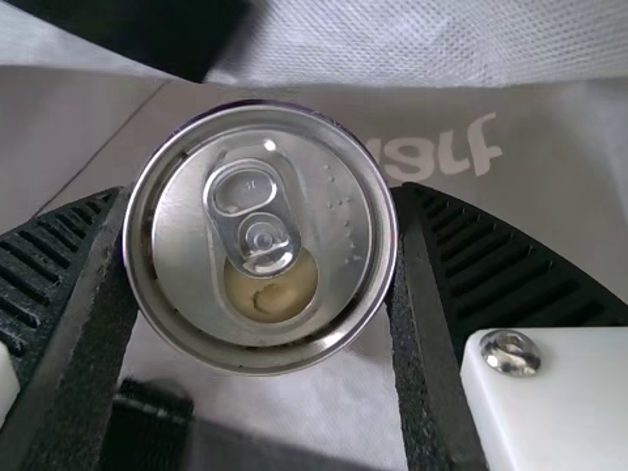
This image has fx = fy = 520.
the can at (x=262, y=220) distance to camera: 3.8 in
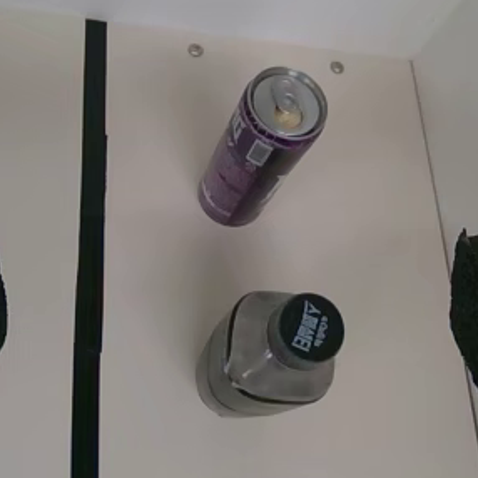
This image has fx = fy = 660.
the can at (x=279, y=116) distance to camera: 16.6 in
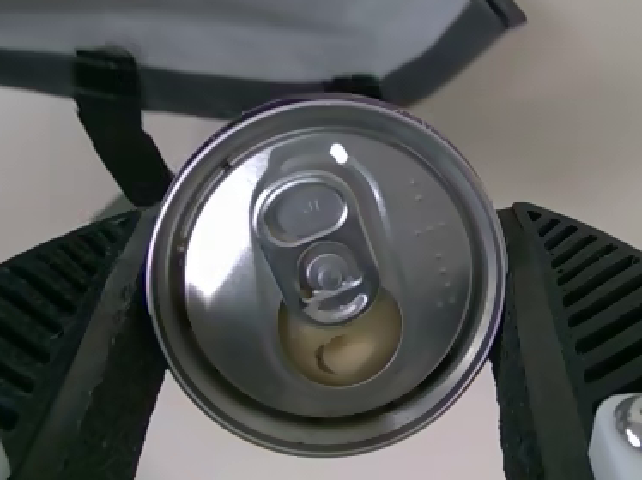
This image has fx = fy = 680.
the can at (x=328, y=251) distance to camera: 3.9 in
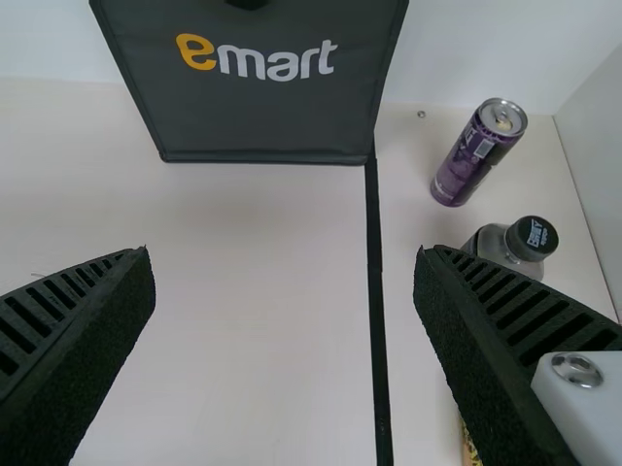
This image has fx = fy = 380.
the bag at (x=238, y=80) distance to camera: 15.2 in
